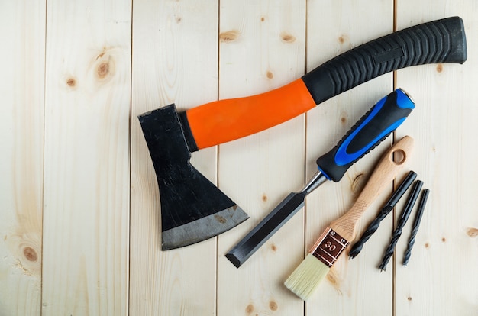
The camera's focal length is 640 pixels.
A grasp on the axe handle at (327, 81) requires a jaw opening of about 3.5 cm.
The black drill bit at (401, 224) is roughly 0.7 cm across.
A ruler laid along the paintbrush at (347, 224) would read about 21.2 cm.
